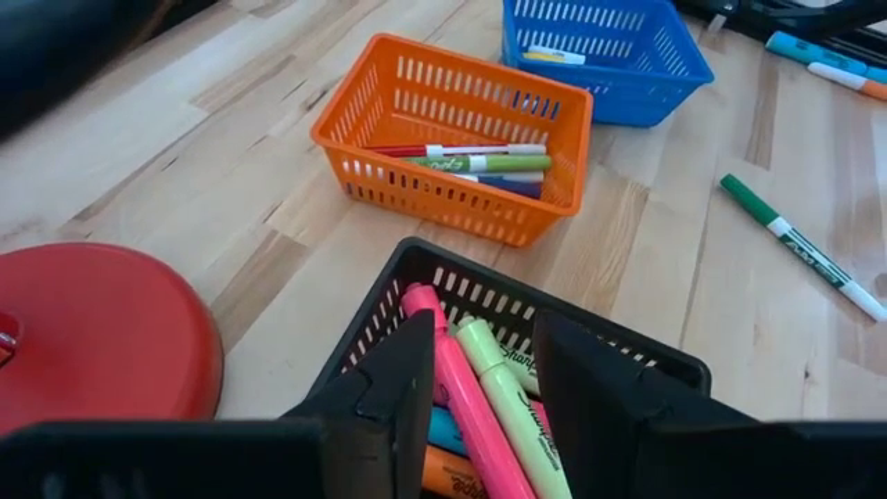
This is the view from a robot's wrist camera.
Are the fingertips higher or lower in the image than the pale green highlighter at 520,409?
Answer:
higher
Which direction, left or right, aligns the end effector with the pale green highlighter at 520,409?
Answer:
right
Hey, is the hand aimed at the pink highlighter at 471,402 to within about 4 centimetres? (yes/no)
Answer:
no
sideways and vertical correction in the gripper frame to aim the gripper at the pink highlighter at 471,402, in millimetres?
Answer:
1 millimetre right, 73 millimetres down
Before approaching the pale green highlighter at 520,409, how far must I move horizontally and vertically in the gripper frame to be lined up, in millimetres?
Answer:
22 millimetres right, 76 millimetres down
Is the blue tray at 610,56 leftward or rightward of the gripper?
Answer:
right
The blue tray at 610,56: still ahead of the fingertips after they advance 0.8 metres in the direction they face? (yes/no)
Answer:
no
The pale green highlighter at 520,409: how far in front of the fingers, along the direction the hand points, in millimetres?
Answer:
65 millimetres
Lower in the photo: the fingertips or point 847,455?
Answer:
point 847,455
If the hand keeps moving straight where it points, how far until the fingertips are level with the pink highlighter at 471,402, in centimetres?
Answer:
6.7 centimetres
